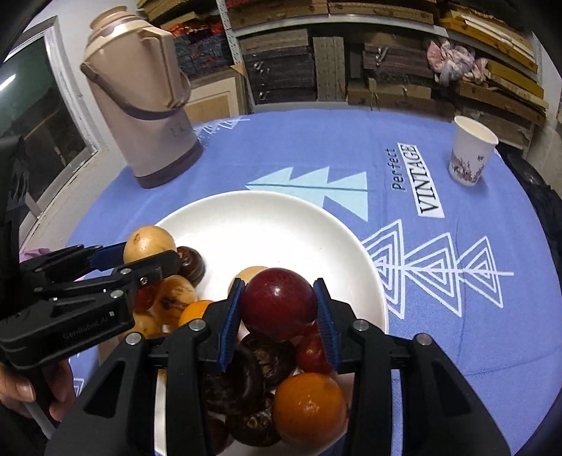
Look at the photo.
**How far is the surface at (152, 345) from me, looking through this camera? [cm] A rough figure will do. Format: JSON**
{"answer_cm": 6}

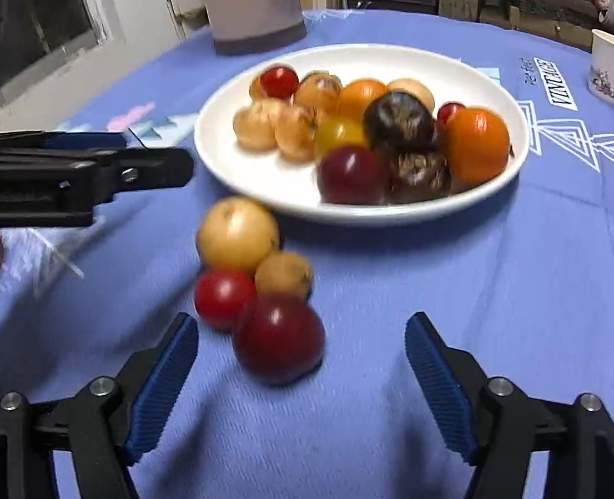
**How far is the surface at (432, 58) from me, looking through this camera? [cm] A rough figure will do. Format: JSON**
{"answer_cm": 29}

